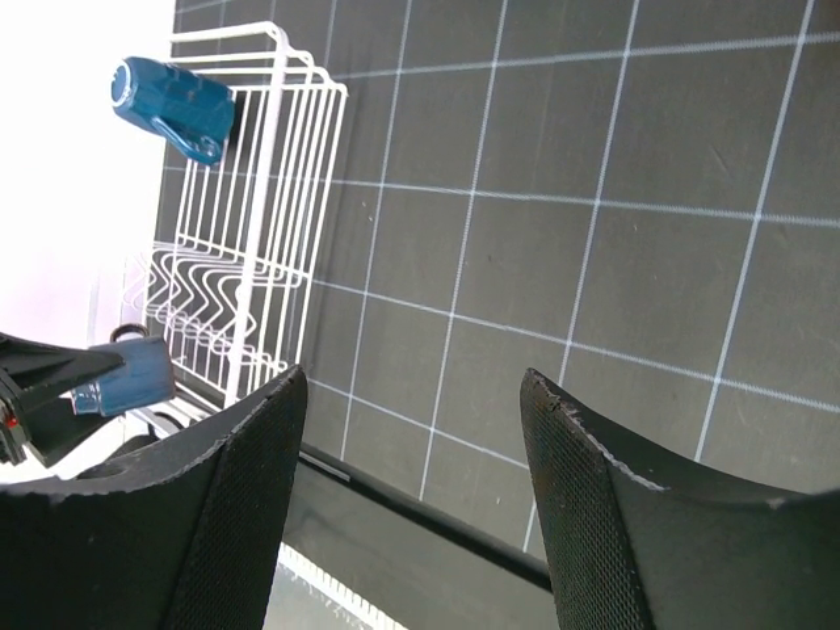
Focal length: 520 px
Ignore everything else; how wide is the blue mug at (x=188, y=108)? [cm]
Approximately 7.9 cm.
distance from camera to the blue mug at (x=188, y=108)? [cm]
Maybe 56.7 cm.
